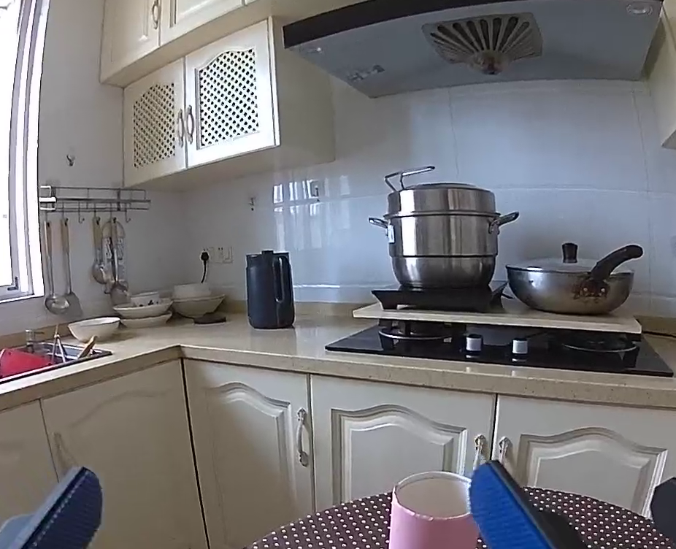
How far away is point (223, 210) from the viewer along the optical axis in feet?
5.832

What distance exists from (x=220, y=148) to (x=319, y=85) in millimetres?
400

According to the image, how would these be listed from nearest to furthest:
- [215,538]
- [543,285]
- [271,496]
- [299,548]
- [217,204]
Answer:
[299,548]
[543,285]
[271,496]
[215,538]
[217,204]

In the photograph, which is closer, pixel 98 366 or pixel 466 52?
pixel 98 366

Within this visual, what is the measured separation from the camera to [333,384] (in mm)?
911

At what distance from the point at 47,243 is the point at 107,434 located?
0.783 meters

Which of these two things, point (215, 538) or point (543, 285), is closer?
point (543, 285)

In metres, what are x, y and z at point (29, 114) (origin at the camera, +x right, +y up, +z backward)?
(-1.069, 0.625, -1.268)

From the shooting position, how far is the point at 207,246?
184.1 cm

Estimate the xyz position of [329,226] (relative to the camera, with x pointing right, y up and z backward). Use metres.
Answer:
(-0.027, 0.167, -1.569)

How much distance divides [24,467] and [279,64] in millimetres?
1258

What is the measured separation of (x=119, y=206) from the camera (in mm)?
1568

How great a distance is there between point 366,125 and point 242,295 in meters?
0.830

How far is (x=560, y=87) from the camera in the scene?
114.3 cm

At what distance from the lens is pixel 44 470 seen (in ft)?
2.433

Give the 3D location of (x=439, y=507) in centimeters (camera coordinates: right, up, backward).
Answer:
(9.5, -19.9, -35.0)

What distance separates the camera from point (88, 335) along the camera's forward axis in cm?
119.6

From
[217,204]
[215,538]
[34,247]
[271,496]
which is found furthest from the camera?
[217,204]

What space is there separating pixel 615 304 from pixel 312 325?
0.826 meters

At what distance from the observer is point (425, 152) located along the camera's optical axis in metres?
1.370

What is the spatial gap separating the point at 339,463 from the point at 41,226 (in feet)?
4.029

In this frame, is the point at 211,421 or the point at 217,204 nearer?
the point at 211,421

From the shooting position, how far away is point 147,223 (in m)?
1.687
